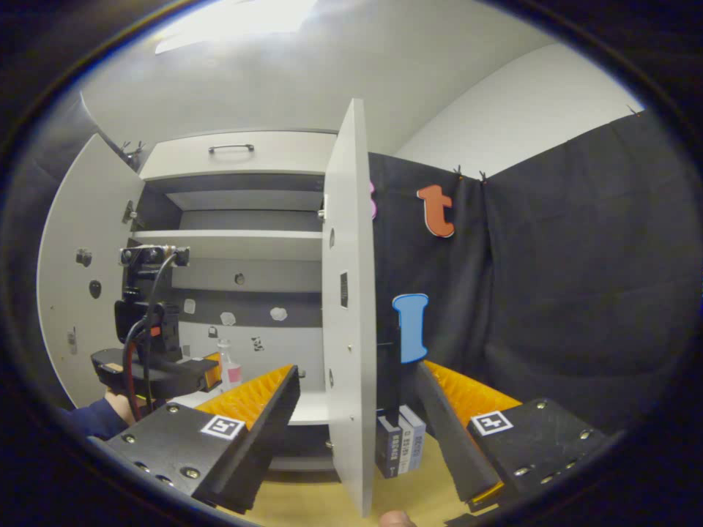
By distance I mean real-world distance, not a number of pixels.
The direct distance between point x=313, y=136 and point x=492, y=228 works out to 93.4 cm.
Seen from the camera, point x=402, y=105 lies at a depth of 132.4 cm.
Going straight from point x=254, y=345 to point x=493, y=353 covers 101.5 cm.
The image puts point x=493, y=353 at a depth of 88.3 cm.
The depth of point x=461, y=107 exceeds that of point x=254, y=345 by 54.9 cm.
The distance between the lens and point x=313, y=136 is 49.4 cm.
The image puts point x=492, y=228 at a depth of 98.6 cm.
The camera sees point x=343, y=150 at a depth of 28.4 cm.
